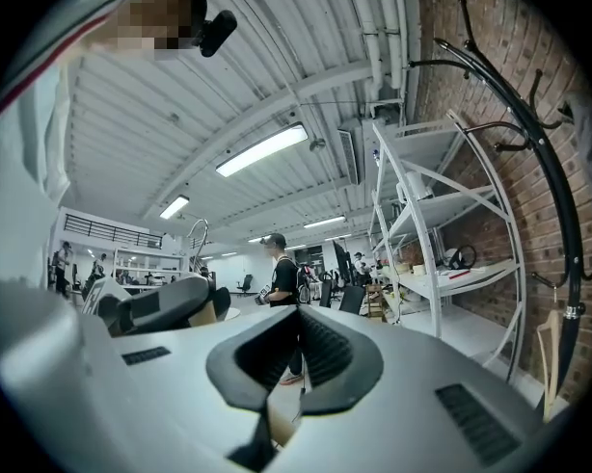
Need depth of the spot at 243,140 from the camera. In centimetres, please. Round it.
Roughly 169 cm.
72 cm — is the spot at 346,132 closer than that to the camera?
No.
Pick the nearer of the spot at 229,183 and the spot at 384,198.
The spot at 384,198.
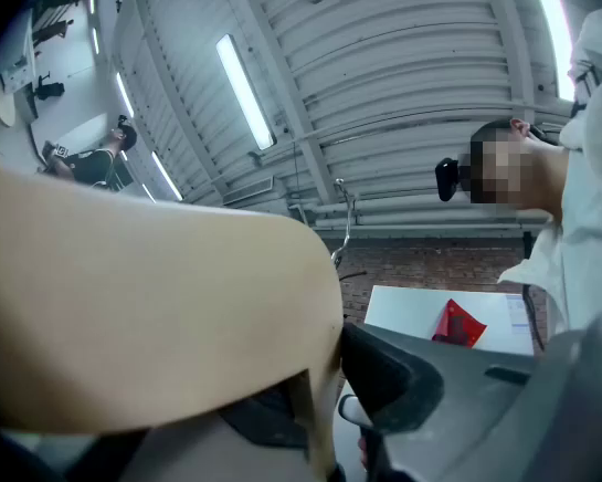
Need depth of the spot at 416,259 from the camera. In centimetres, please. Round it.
Roughly 122 cm.
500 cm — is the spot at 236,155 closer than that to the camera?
Yes.
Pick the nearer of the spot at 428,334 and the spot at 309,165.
The spot at 428,334.
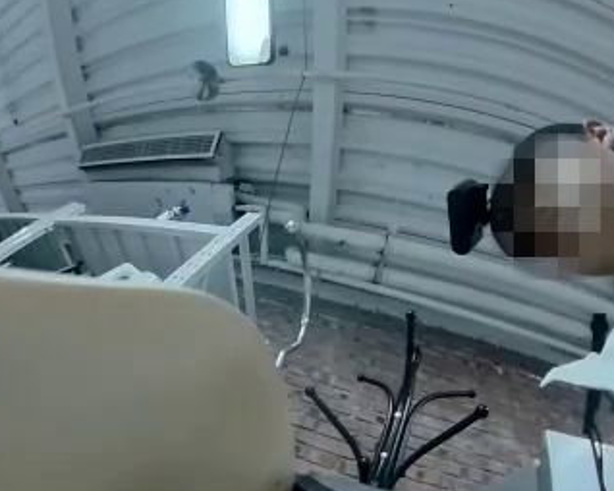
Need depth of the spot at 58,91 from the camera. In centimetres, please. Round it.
Roughly 182 cm.
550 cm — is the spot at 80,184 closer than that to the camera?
Yes.
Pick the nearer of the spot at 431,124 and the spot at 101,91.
The spot at 431,124.
